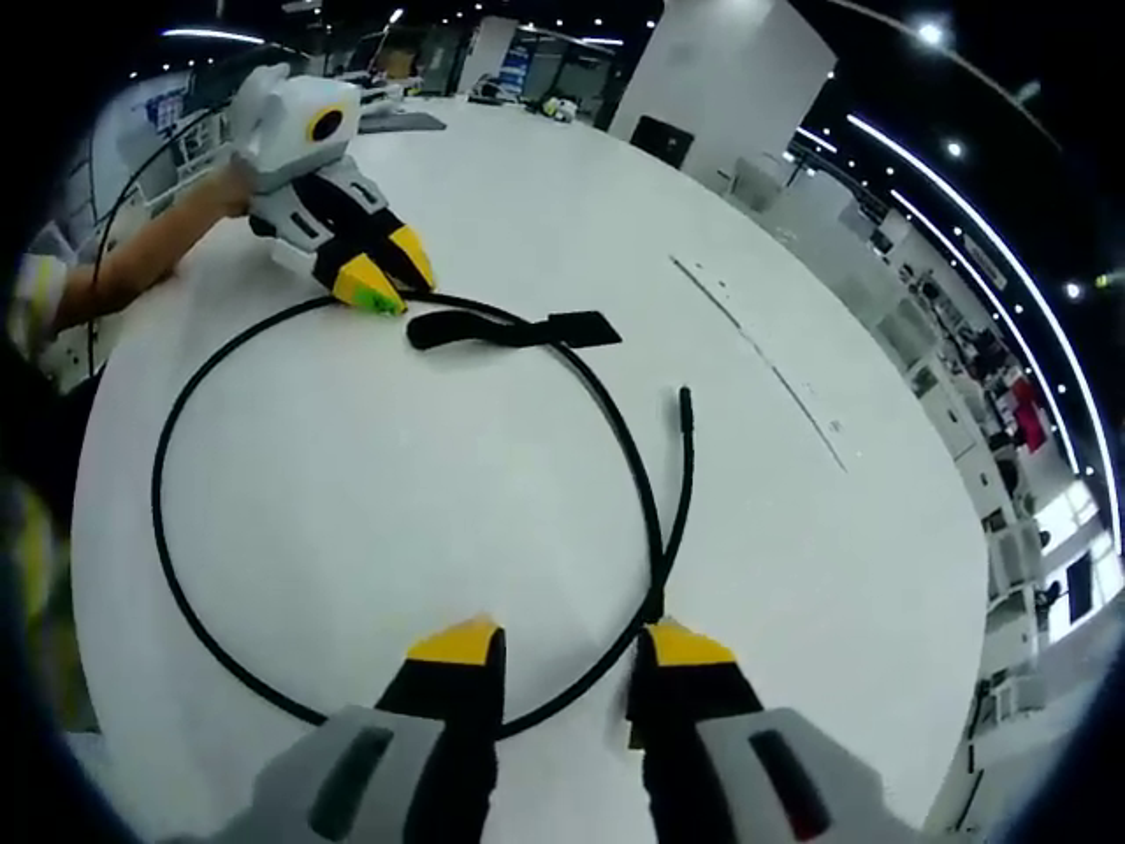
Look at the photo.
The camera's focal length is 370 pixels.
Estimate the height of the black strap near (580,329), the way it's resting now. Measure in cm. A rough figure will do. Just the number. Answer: 2
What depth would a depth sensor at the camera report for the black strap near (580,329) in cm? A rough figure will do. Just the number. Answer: 25
